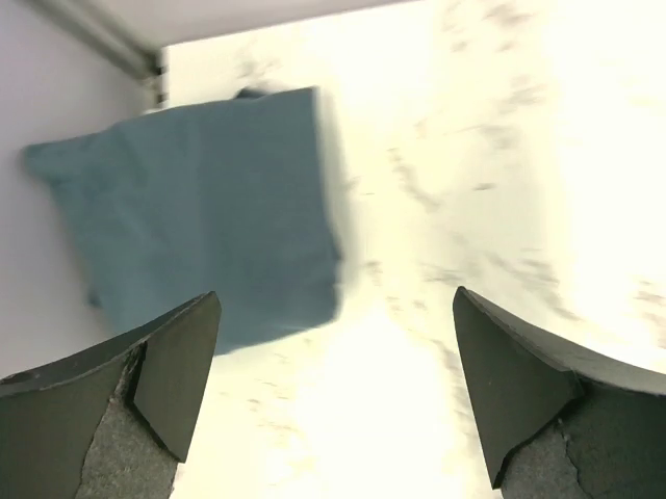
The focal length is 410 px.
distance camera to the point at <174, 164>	0.328 metres.
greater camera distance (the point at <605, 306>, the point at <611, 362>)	The point at <605, 306>.
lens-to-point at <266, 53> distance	0.379 metres.
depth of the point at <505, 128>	0.332 metres.
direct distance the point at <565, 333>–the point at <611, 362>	0.262 metres.
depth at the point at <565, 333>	0.313 metres.
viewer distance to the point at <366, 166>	0.353 metres.
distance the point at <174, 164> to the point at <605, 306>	0.355 metres.
